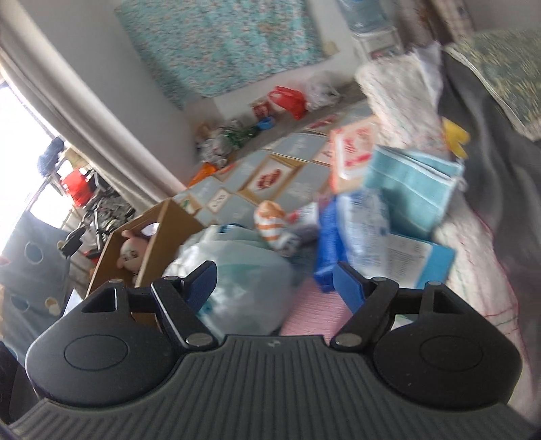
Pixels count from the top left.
Point to a cardboard box, then give the depth in inches.
Answer: <162, 233>, 17.3 in
depth from camera for the spot at pixel <430, 38>
Give it in inches. Just the number.
Answer: 41.7
depth check: the spot at pixel <177, 235> beyond the spot at pixel <103, 156>? Answer yes or no.
Answer: no
